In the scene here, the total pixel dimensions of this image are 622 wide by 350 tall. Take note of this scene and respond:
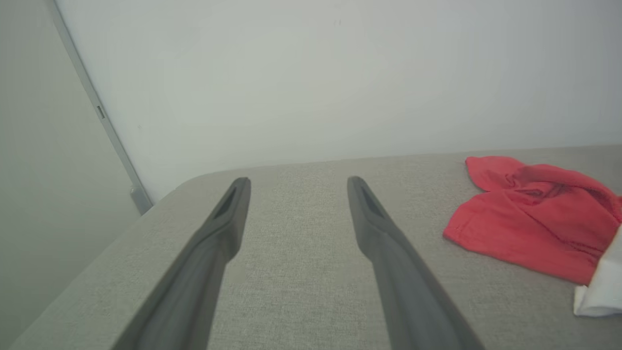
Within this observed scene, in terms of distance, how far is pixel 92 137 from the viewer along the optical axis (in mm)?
668

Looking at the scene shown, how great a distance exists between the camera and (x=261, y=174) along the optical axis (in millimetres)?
494

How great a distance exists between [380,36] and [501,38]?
257 mm

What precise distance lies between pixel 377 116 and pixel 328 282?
484 mm

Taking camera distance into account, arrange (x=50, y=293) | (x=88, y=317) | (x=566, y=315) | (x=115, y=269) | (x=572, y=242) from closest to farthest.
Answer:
(x=566, y=315)
(x=572, y=242)
(x=88, y=317)
(x=115, y=269)
(x=50, y=293)

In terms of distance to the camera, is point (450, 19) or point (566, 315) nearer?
point (566, 315)

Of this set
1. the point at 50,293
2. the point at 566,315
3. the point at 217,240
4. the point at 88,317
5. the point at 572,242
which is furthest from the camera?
the point at 50,293

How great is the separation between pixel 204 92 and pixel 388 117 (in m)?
0.497

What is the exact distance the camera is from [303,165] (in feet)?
1.682

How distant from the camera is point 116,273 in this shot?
305 mm

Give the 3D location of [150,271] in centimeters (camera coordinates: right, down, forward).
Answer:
(-19.5, 11.8, 29.4)

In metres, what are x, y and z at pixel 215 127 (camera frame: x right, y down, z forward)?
(-0.277, -0.139, 0.705)

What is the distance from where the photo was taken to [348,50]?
56.2cm

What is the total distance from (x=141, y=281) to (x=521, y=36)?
0.803 meters

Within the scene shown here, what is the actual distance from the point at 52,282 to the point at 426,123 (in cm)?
99.0

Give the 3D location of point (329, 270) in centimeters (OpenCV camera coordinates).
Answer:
(1.9, 9.8, 25.5)

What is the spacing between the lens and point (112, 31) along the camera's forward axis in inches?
23.96

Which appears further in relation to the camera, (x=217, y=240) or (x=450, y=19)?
(x=450, y=19)

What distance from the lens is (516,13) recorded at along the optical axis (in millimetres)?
478

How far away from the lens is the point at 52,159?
566 millimetres

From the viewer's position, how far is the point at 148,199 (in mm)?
868

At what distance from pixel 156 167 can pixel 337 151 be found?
60.6 cm

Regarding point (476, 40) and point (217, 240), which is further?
point (476, 40)
